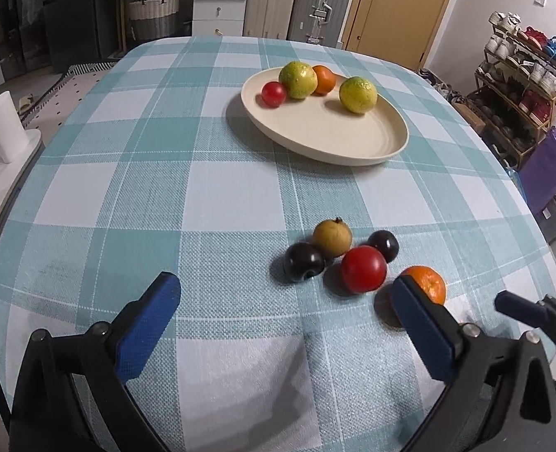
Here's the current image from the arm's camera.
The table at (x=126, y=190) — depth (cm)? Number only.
18.6
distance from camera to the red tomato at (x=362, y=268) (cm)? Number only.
15.1
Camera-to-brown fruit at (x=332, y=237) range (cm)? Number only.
16.1
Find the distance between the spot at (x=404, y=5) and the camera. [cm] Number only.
140.8
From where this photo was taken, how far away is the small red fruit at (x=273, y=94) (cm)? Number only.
25.8
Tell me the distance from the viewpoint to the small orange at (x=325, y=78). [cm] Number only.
28.6
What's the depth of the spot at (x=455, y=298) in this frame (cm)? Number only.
17.2
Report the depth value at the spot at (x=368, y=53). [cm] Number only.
188.4
